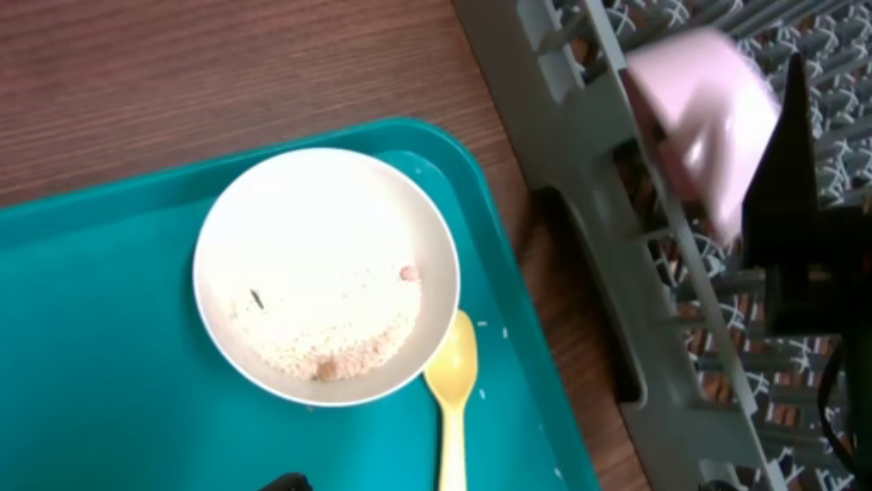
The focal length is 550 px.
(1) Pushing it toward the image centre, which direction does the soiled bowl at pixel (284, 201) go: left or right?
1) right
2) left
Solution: 1) right
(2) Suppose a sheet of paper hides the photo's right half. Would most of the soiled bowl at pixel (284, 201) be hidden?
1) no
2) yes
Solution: 1) no
